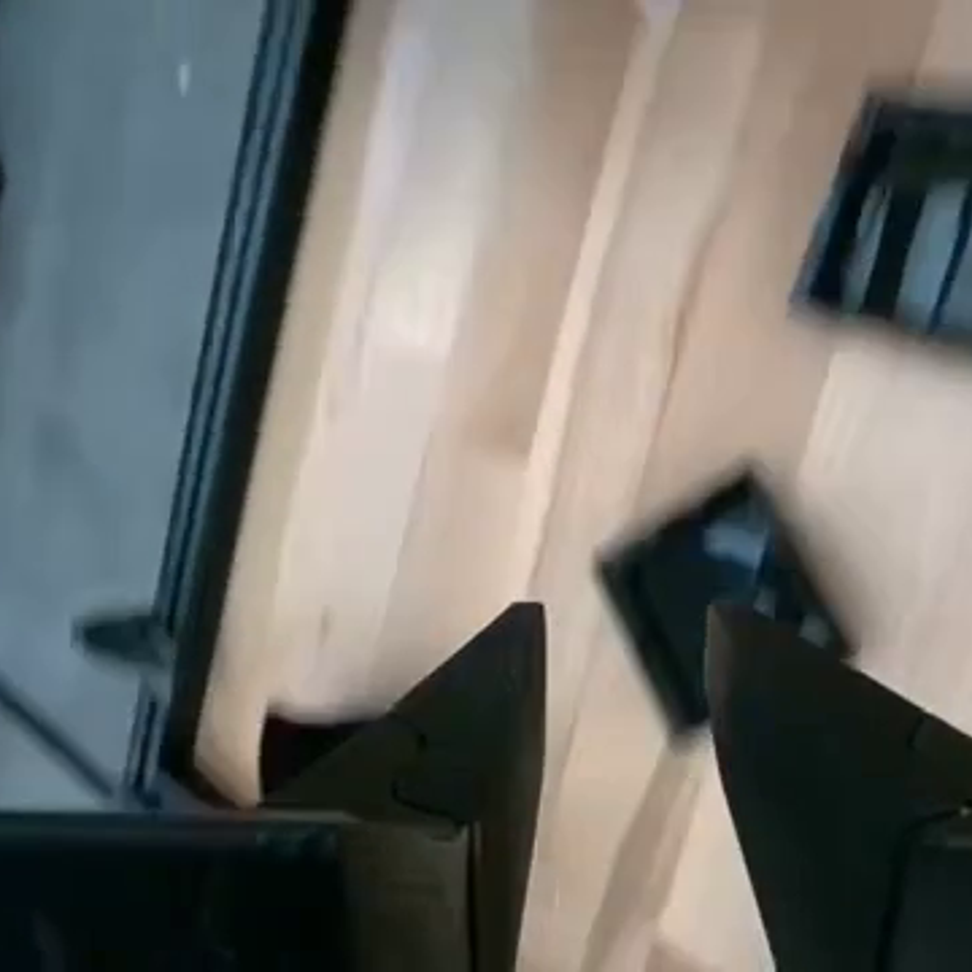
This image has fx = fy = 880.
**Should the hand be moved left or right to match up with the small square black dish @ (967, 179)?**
Looks like right.

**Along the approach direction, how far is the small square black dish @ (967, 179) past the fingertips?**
Estimated 149 mm.

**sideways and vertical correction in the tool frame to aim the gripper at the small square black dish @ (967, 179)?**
Move 107 mm to the right and 55 mm up.

